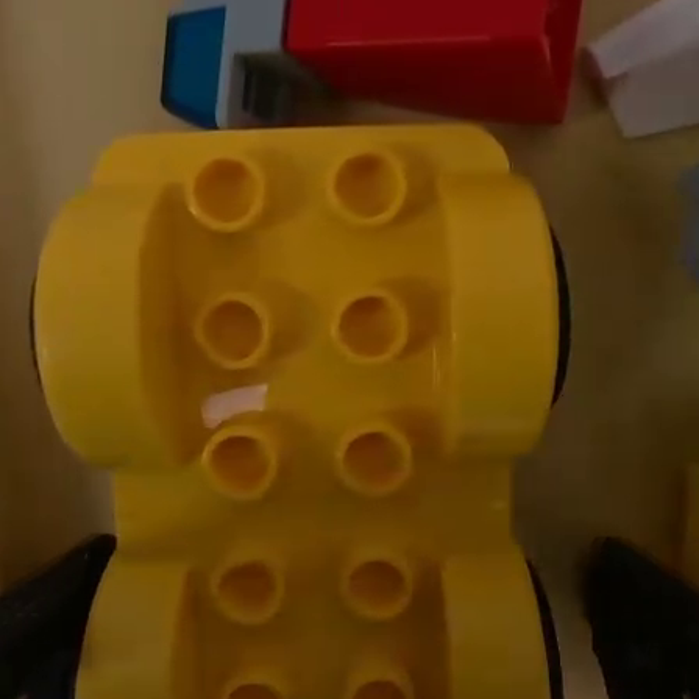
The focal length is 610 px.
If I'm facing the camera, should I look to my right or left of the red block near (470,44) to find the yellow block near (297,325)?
Right

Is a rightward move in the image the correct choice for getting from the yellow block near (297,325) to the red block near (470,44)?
Yes

